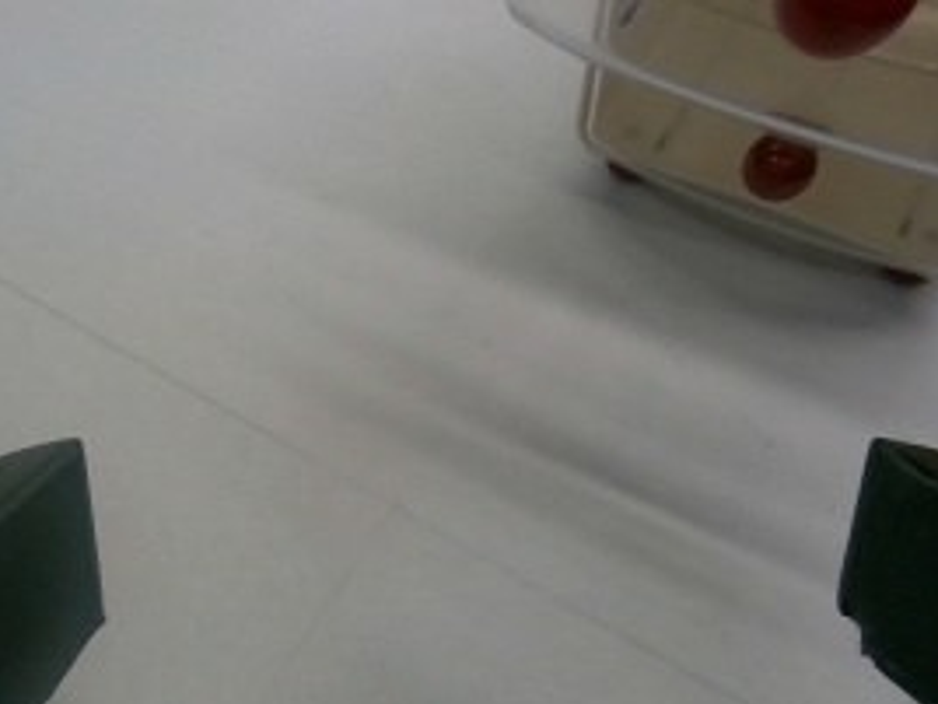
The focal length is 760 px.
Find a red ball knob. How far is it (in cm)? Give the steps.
Position in the image: (778, 169)
Edge pixels: (743, 159), (810, 181)
Size in pixels = √((810 - 743)² + (181 - 159)²) = 71 px
True size ≈ 1.7 cm
Distance = focal length · true size / size in pixels = 760 · 1.7 / 71 = 18.2 cm
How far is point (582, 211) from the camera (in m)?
0.26
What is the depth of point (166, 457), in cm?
23.0
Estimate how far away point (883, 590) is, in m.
0.09
